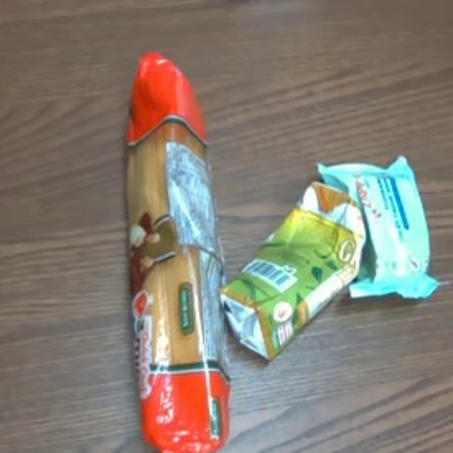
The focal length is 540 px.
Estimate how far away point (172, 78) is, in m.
0.382
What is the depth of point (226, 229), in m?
0.425
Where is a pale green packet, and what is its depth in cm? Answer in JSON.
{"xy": [396, 256], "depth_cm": 38.9}
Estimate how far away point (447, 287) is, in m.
0.428
